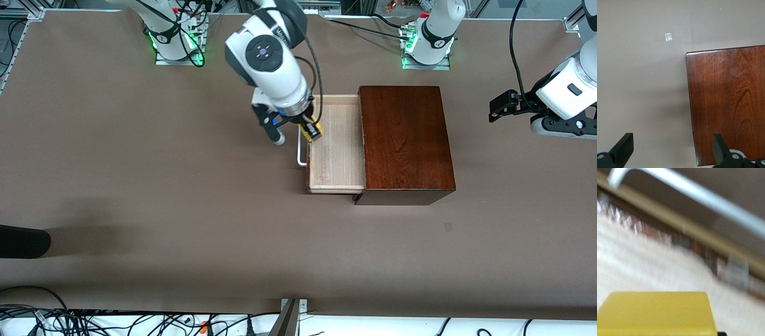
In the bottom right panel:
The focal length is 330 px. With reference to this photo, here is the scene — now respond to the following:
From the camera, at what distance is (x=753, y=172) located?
381mm

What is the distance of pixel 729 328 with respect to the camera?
0.335m

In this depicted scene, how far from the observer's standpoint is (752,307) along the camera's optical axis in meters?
0.322

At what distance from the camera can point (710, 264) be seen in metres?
0.243

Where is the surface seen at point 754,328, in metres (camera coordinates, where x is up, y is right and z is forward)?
(-0.075, 0.072, 0.333)

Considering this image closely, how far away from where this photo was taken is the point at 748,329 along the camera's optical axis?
33.3 centimetres

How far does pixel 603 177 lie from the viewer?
25.7 cm

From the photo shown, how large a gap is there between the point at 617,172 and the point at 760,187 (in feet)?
0.660

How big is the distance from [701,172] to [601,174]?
15.1cm

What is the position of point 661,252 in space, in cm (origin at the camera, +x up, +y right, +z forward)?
(0.0, -1.8, 30.4)

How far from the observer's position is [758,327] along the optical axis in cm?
33.2

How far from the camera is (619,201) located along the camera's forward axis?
24.1 cm

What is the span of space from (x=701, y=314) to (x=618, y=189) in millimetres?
144

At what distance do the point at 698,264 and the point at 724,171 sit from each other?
134 mm

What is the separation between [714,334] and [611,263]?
0.199m

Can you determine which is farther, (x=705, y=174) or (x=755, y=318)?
(x=705, y=174)

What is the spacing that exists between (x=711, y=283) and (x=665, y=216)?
8.7 centimetres

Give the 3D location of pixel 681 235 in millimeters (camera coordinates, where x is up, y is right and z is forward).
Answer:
(13, 0, 247)

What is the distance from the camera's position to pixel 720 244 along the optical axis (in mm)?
272
